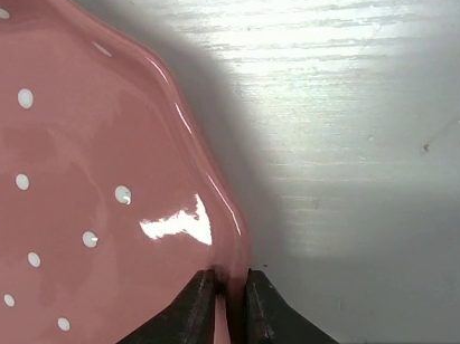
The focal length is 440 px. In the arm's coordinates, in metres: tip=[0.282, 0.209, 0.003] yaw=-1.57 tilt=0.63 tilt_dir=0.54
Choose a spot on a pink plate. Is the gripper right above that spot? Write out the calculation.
Pink plate: at (20, 197)
Where the gripper would land: (228, 278)
Error right in the picture ≈ -0.083 m
Error up in the picture ≈ 0.022 m
Picture right, in the arm's axes = (cos(yaw), sin(yaw)) = (cos(-1.57), sin(-1.57)) = (0.001, -1.000)
Picture up, in the arm's axes = (-sin(yaw), cos(yaw)) = (1.000, 0.001)
Move = error right × picture right + error up × picture up = -0.083 × (0.001, -1.000) + 0.022 × (1.000, 0.001) = (0.022, 0.083) m
Target = tip + move = (0.282, 0.209) + (0.022, 0.083) = (0.304, 0.292) m
Length of the move = √(0.022² + 0.083²) = 0.086 m
Lined up (within 0.02 m)? 0.086 ≥ 0.02, so no
